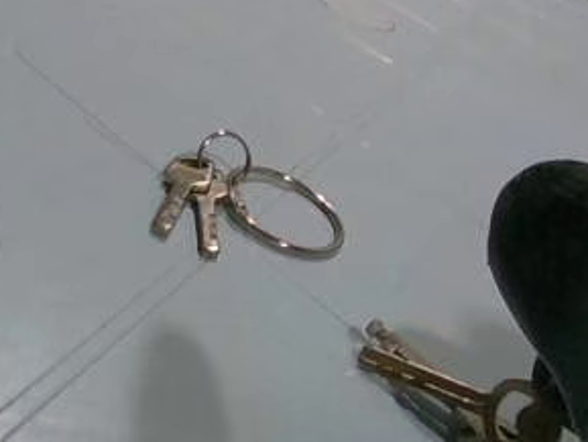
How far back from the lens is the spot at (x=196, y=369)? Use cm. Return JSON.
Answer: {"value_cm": 19.9}
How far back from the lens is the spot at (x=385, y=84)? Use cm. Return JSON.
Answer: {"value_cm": 41.4}
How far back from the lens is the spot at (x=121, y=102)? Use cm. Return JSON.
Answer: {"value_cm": 28.8}
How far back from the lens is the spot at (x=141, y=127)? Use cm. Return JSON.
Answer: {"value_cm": 27.9}
